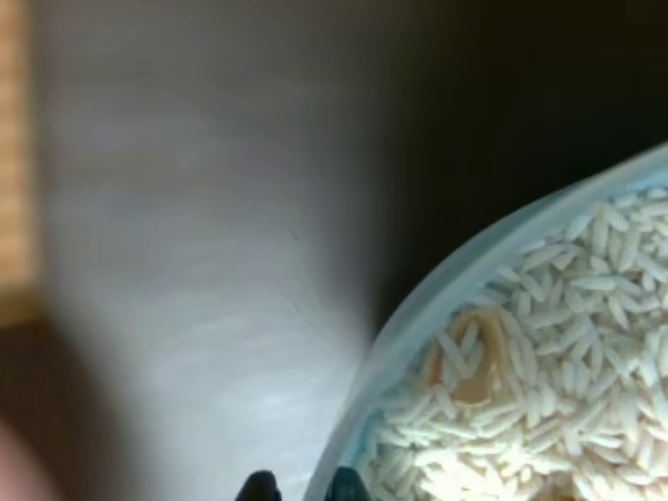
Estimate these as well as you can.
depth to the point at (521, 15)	10.6 centimeters
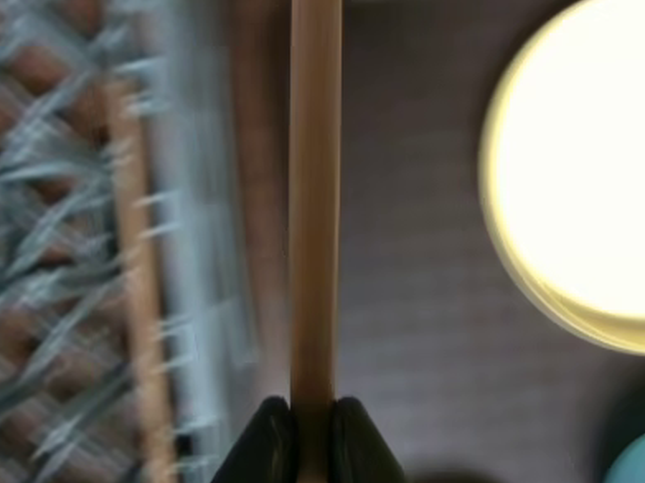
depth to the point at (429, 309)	28.2 centimeters
